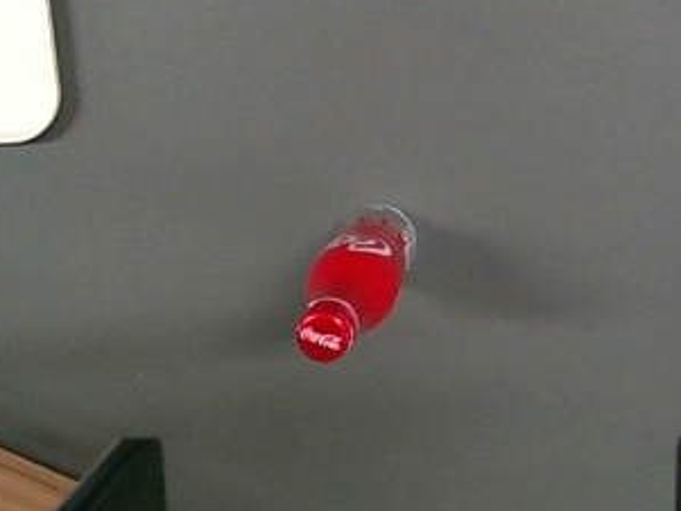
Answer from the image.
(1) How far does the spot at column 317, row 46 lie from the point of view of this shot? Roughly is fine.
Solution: About 59 centimeters
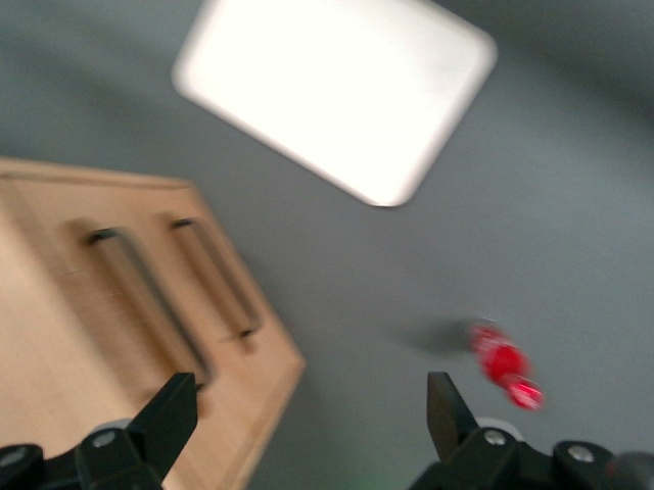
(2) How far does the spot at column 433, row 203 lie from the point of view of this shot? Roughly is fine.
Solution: About 58 centimeters
